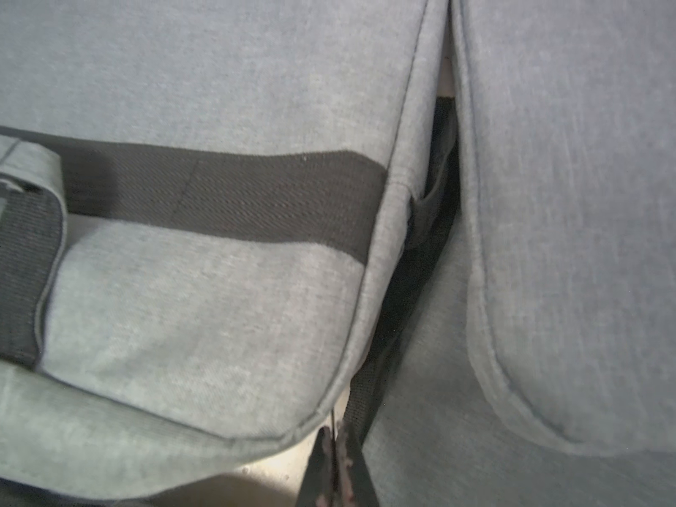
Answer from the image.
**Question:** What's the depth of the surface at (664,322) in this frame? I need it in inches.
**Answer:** approximately 3.2 inches

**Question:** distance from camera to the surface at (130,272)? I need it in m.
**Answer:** approximately 0.094 metres

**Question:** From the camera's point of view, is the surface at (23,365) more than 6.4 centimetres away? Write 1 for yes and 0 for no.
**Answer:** 1

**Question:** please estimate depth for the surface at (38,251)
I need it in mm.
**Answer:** approximately 98 millimetres

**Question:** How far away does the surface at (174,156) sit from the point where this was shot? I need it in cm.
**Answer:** approximately 11.5 centimetres

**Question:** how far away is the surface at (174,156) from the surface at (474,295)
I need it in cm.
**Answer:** approximately 12.3 centimetres

